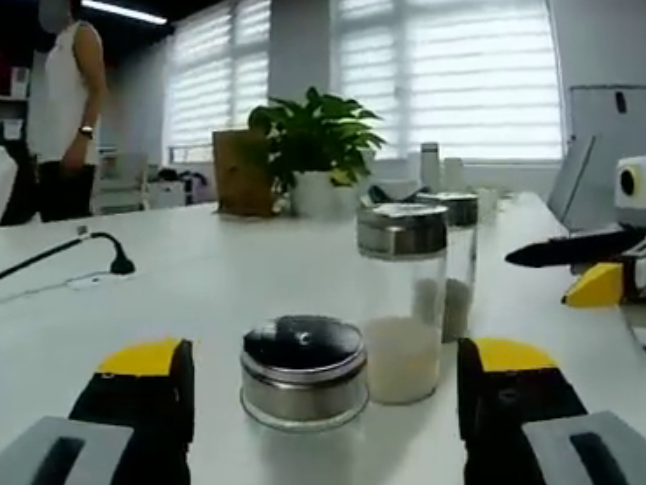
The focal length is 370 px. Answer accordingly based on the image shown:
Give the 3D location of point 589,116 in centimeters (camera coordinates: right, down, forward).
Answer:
(141.8, -60.3, 149.4)

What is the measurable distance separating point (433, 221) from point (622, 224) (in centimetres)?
24.6

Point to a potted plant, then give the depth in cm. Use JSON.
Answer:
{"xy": [317, 140], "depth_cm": 93.5}

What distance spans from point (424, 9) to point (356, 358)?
2.703m

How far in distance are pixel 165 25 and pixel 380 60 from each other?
2959 mm

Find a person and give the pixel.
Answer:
[69, 114]

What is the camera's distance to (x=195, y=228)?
830 mm

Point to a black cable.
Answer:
[16,267]

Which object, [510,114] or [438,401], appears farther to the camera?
[510,114]

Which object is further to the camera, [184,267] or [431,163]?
[431,163]

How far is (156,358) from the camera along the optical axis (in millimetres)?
89

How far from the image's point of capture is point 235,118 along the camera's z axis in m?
3.249

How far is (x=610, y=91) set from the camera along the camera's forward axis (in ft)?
4.559

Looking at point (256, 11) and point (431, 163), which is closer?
point (431, 163)

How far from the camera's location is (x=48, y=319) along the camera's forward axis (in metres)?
0.286

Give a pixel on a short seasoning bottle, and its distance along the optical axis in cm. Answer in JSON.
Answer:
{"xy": [305, 421], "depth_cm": 10.7}

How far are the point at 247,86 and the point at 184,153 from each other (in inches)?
44.43

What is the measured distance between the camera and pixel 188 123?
3.637 m

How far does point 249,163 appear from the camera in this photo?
0.975 meters

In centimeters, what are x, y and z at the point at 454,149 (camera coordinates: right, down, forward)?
(87.0, -59.2, 226.6)

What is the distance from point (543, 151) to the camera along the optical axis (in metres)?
1.951

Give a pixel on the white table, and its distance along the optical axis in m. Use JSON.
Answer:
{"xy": [195, 289], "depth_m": 0.422}
